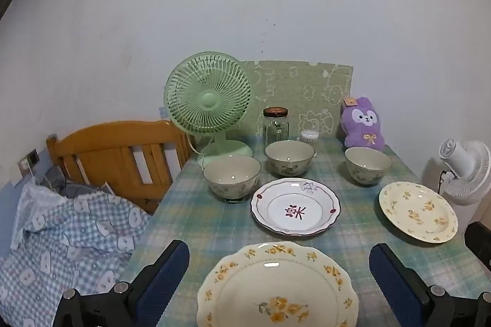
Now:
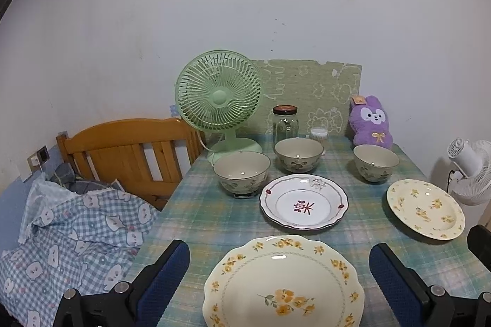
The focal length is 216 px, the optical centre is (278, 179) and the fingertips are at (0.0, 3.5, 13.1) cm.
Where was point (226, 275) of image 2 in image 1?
[218, 283]
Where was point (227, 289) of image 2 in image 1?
[221, 298]
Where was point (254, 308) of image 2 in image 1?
[248, 316]
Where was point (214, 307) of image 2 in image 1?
[209, 316]
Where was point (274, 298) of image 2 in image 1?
[268, 306]
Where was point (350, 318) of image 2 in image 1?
[344, 324]
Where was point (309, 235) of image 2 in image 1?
[302, 240]
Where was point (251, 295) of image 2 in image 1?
[245, 303]
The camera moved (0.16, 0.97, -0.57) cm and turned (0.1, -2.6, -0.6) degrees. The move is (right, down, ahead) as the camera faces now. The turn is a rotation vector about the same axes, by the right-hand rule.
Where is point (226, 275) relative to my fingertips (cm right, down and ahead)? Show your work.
Same point in image 1: (218, 283)
Lens distortion: too large to triangulate
Estimated depth ≈ 28.6 cm
Right of the camera ≈ -7.6 cm
Down from the camera ≈ 13.9 cm
Offset = (right, down, depth) − fingertips = (-7.6, 13.9, 28.6) − (0.0, 3.5, 13.1) = (-7.6, 10.4, 15.5) cm
Would the fingertips close on that exact spot? no
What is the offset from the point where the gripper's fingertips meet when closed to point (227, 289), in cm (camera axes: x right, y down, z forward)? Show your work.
Same point in image 1: (221, 298)
Lens distortion: too large to triangulate
Estimated depth ≈ 27.3 cm
Right of the camera ≈ -7.2 cm
Down from the camera ≈ 15.6 cm
Offset = (right, down, depth) − fingertips = (-7.2, 15.6, 27.3) − (0.0, 3.5, 13.1) = (-7.2, 12.1, 14.2) cm
Would the fingertips close on that exact spot? no
